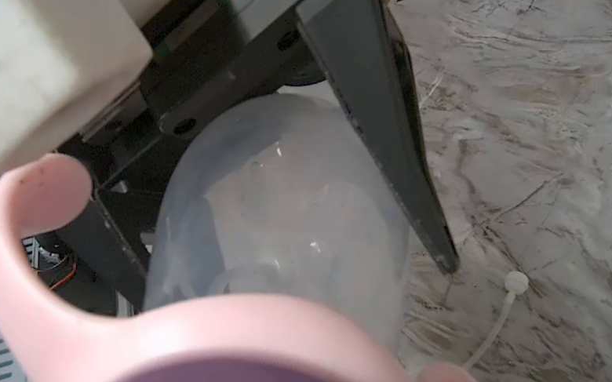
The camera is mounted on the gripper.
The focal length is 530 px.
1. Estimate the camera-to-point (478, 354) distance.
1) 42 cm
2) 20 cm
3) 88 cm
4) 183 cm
1
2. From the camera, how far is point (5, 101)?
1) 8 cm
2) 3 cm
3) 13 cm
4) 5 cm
1
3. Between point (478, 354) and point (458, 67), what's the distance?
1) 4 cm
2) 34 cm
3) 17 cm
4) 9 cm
2
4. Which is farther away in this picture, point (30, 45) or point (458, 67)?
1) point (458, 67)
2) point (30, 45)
1
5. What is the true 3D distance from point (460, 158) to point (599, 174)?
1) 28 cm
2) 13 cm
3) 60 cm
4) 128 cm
2
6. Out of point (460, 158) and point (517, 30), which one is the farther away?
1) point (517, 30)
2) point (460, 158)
1
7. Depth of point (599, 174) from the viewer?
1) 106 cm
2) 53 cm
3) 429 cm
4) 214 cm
2
